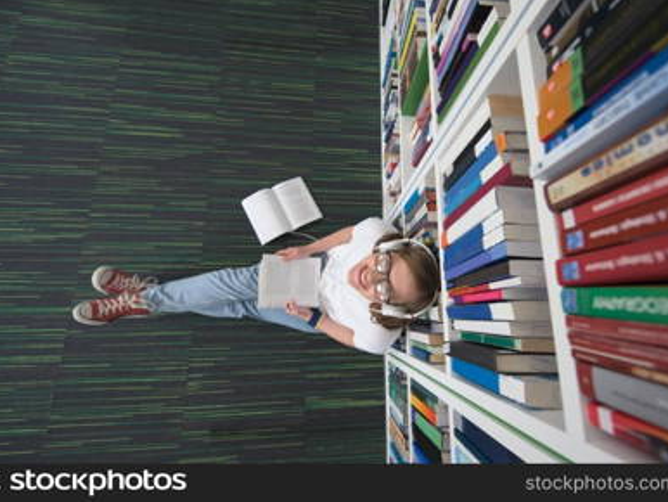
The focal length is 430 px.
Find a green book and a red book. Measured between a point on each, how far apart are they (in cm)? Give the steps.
Green book: pixel (511, 341), depth ≈ 75.6 cm
Red book: pixel (487, 187), depth ≈ 82.3 cm
Offset across the image ≈ 27.9 cm
Depth offset = 82.3 - 75.6 = 6.7 cm
Straight-line distance = √(offset across the image² + depth offset²) = √(27.9² + 6.7²) = 28.7 cm
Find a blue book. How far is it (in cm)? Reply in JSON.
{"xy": [513, 385], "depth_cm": 71.8}
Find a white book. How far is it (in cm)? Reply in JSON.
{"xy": [506, 328], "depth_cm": 76.3}
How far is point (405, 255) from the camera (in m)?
1.158
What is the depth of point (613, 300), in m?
0.549
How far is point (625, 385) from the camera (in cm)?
52.9
